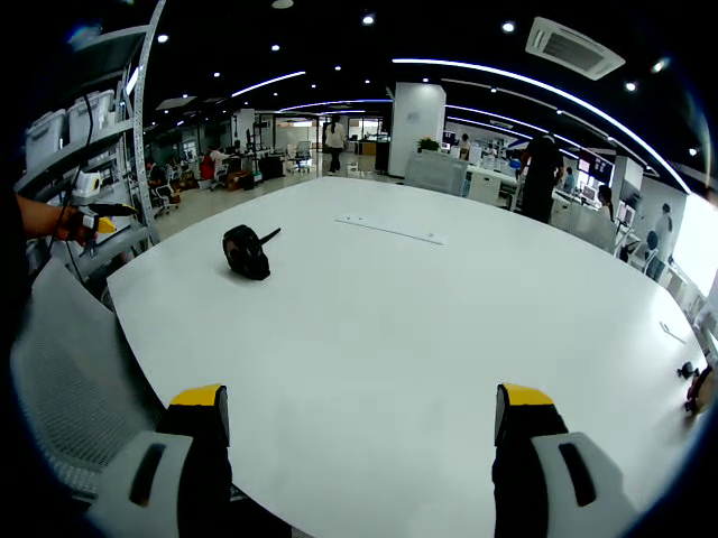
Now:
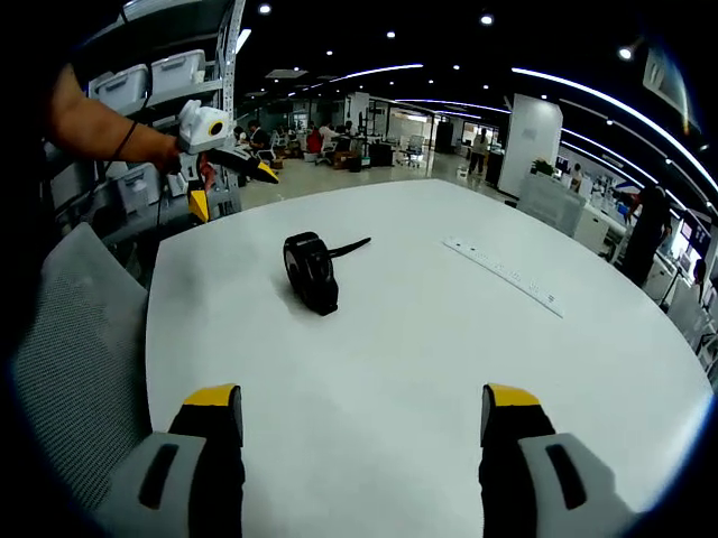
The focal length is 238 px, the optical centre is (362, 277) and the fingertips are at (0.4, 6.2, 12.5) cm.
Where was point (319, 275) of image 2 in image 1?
[254, 251]
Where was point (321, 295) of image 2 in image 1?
[258, 265]
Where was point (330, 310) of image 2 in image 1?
[266, 275]
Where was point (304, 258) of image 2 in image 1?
[242, 241]
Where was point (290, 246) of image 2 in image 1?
[228, 237]
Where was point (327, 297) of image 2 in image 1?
[262, 265]
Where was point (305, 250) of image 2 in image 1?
[241, 236]
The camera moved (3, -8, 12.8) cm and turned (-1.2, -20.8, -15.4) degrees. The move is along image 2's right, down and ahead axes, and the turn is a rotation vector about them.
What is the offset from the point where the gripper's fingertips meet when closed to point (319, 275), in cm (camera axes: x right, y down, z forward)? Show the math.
Same point in image 1: (254, 251)
Lens distortion: too large to triangulate
Depth by eye ≈ 28.3 cm
Right of the camera = (x - centre x) · depth / focal length = (319 - 362) · 28.3 / 238 = -5.1 cm
Down from the camera = (y - centre y) · depth / focal length = (275 - 277) · 28.3 / 238 = -0.2 cm
From the fingertips = (right, down, depth) - fingertips = (-5.1, -0.2, 28.3) - (0.4, 6.2, 12.5) = (-5.5, -6.4, 15.8) cm
Between the fingers? no
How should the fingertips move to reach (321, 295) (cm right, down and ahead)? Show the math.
Same point in image 1: (258, 265)
Lens distortion: too large to triangulate
Depth by eye ≈ 29.0 cm
Right of the camera = (x - centre x) · depth / focal length = (321 - 362) · 29.0 / 238 = -5.0 cm
Down from the camera = (y - centre y) · depth / focal length = (295 - 277) · 29.0 / 238 = 2.2 cm
From the fingertips = (right, down, depth) - fingertips = (-5.0, 2.2, 29.0) - (0.4, 6.2, 12.5) = (-5.4, -4.0, 16.5) cm
Between the fingers? no
